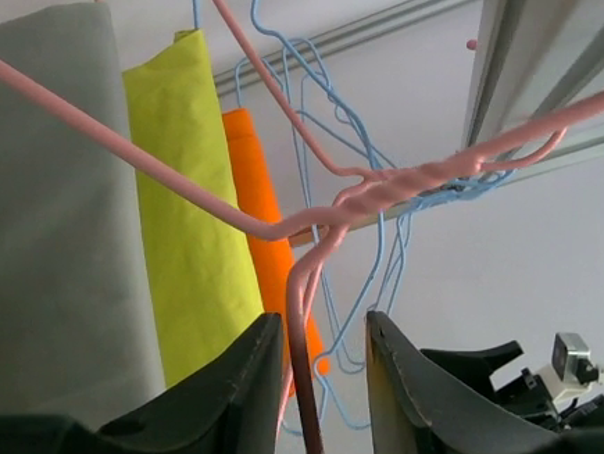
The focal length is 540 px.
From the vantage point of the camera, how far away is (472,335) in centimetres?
87.9

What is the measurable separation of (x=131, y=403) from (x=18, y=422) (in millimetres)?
248

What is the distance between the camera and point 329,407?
3.080ft

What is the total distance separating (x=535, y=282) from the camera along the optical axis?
33.54 inches

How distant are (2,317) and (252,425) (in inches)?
9.45

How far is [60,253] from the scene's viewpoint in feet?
0.90

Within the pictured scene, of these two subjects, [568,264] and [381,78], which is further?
[381,78]

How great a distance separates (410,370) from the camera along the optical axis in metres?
0.10

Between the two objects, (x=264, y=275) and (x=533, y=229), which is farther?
(x=533, y=229)

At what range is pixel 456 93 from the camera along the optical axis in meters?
0.89

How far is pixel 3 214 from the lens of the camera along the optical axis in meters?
0.28

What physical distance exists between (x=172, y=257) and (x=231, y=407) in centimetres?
34.9

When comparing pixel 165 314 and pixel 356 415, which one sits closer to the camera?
pixel 165 314

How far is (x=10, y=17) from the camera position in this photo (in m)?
0.62

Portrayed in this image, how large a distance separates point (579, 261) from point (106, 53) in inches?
30.75

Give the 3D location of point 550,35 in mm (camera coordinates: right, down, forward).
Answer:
(45, -34, 97)

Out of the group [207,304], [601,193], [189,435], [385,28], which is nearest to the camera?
[189,435]

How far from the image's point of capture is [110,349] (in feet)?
0.88

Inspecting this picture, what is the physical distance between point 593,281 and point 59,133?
2.658ft

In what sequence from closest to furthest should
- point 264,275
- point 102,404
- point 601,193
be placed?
1. point 102,404
2. point 264,275
3. point 601,193

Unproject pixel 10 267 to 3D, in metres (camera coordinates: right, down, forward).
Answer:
(-0.149, 0.021, 0.279)

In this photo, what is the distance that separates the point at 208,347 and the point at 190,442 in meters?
0.38

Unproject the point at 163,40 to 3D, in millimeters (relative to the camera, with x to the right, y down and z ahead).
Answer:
(-194, -260, 777)
